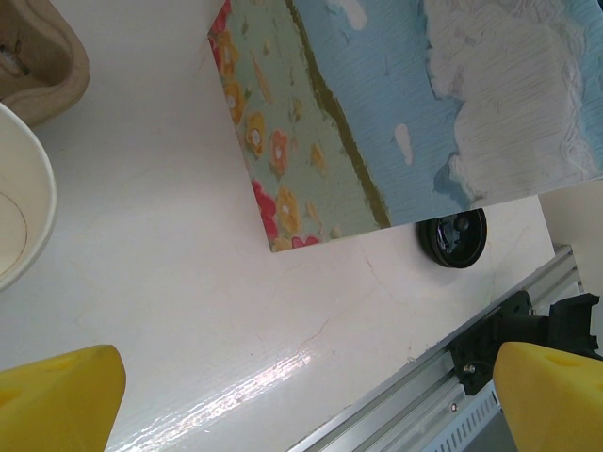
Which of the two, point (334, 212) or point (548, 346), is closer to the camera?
point (334, 212)

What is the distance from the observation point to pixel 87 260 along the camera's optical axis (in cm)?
25.5

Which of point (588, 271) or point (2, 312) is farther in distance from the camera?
point (588, 271)

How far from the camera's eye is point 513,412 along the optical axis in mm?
86

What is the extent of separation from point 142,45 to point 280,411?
32.7cm

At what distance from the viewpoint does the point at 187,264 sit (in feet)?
0.960

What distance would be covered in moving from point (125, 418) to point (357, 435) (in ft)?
0.706

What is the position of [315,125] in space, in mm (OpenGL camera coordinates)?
(8, 61, -226)

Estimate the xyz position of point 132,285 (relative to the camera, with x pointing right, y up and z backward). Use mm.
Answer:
(-123, -44, -268)

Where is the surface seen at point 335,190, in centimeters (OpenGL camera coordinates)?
(2.1, 2.1, -22.5)

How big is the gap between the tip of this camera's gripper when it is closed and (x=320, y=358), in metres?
0.269

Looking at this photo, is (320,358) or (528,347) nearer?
(528,347)

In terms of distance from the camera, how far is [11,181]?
7.55 inches

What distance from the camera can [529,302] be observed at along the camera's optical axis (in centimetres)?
55.4

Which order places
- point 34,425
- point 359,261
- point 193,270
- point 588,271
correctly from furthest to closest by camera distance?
point 588,271 → point 359,261 → point 193,270 → point 34,425

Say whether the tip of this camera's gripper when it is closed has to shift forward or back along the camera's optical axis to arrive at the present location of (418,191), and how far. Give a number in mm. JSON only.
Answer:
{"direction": "forward", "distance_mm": 83}

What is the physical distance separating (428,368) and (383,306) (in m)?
0.098

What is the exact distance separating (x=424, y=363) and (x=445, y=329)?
55 mm

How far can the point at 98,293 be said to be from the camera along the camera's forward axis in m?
0.256

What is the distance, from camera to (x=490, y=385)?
483 mm

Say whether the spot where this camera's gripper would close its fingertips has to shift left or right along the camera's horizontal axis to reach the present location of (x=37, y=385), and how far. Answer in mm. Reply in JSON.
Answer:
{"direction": "left", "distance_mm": 53}

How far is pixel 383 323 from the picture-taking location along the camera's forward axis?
1.304 ft

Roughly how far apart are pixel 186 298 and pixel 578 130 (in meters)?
0.262

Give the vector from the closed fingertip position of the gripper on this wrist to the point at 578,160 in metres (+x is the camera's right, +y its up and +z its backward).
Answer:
(0.092, 0.057, -0.030)

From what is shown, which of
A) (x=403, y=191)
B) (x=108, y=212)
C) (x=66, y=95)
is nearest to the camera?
(x=403, y=191)

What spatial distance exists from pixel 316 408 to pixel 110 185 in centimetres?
25.7

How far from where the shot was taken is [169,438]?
265 millimetres
